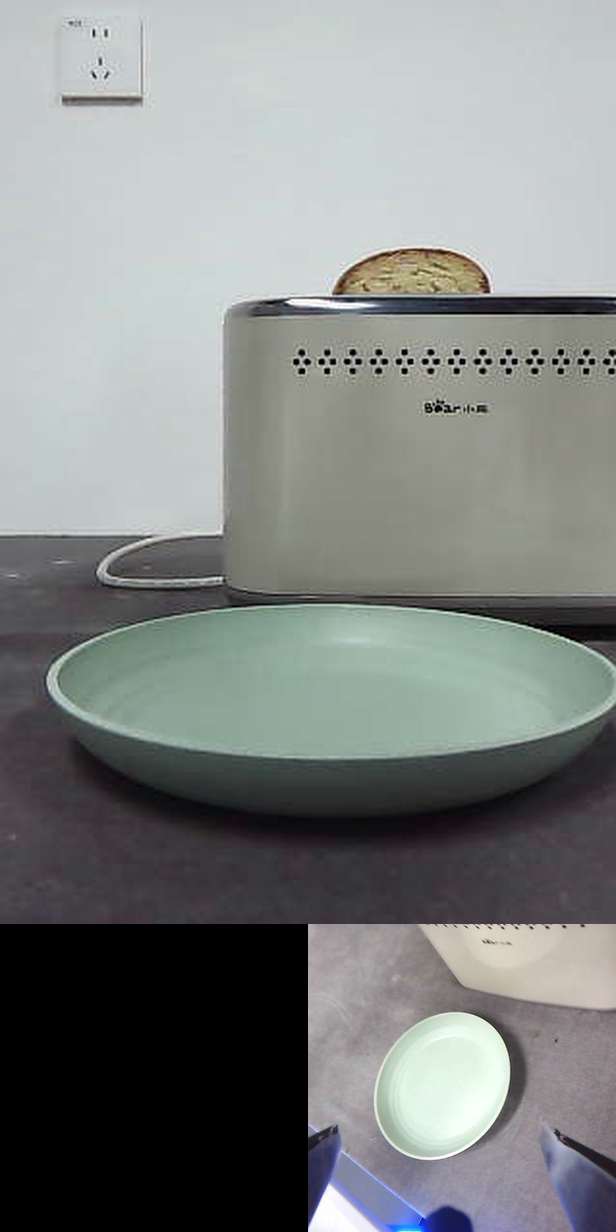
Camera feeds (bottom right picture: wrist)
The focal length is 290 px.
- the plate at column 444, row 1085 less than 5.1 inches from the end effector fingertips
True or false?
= false
